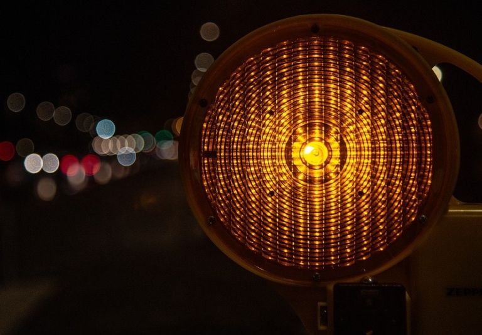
- distance camera to the yellow plastic lamp housing: 70.3 centimetres
- lens-to-pixel column 221, row 197 distance: 71.5 centimetres
- distance camera to pixel column 418, row 233: 69.4 centimetres
- depth to pixel column 409, row 189: 69.9 centimetres
